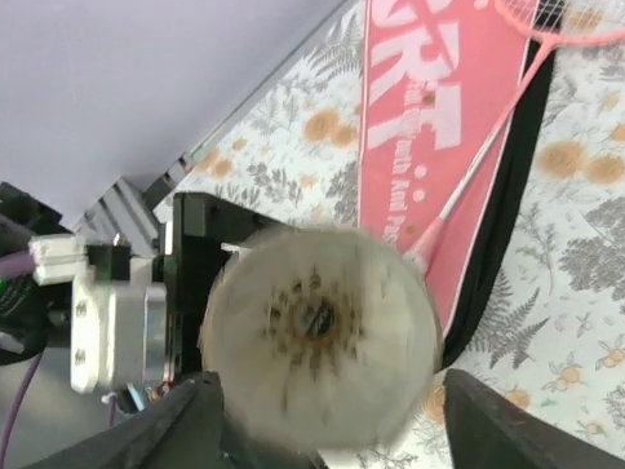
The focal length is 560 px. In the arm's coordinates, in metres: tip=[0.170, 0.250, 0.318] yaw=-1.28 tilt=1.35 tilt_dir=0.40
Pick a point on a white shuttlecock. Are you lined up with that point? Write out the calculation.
White shuttlecock: pixel (323, 332)
Where the gripper would land if lowered vertically: (359, 398)
Error right in the picture: about -0.007 m
Error up in the picture: about 0.019 m
Picture right, in the arm's axes = (cos(yaw), sin(yaw)) = (cos(-1.28), sin(-1.28)) = (0.287, -0.958)
Picture up, in the arm's axes = (-sin(yaw), cos(yaw)) = (0.958, 0.287)
Move = error right * picture right + error up * picture up = -0.007 * (0.287, -0.958) + 0.019 * (0.958, 0.287) = (0.016, 0.012) m
New position = tip + move = (0.170, 0.250) + (0.016, 0.012) = (0.186, 0.262) m
Distance to move = sqrt(0.016^2 + 0.012^2) = 0.02000 m
Lined up (within 0.02 m)? 0.02000 >= 0.02, so no
